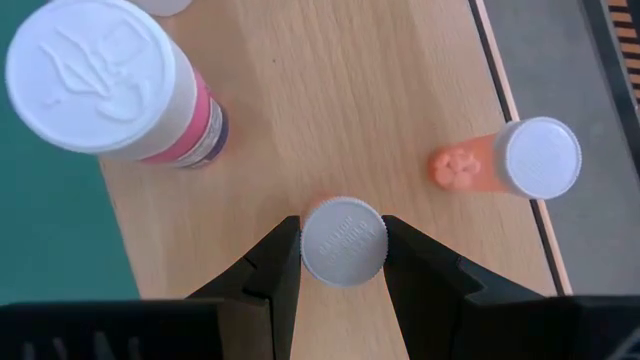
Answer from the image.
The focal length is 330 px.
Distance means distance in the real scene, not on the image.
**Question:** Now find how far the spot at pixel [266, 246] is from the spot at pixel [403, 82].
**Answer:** The real-world distance between the spot at pixel [403, 82] and the spot at pixel [266, 246] is approximately 118 millimeters.

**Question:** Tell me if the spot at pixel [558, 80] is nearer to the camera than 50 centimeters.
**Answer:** No

